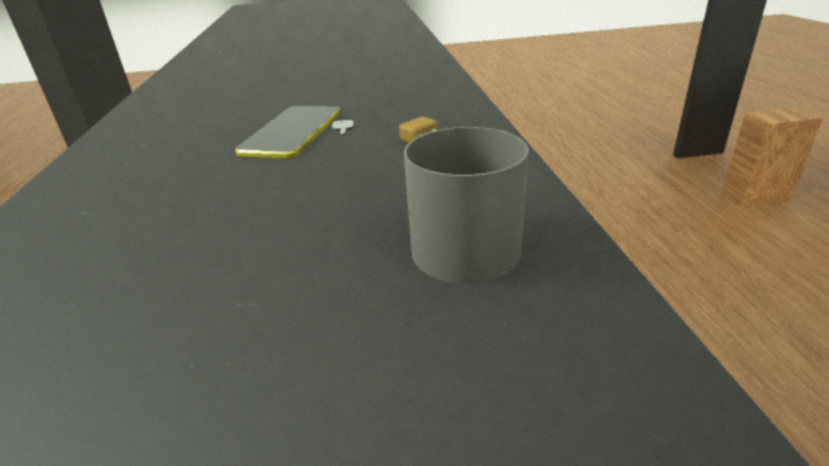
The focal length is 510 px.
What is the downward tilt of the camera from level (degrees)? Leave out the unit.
32
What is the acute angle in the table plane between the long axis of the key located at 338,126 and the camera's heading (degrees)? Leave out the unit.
4
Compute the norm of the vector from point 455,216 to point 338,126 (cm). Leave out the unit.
34.7
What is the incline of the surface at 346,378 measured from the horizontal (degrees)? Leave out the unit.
0
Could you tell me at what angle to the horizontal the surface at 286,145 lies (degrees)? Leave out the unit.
1
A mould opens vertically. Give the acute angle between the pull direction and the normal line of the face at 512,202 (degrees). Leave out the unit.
90
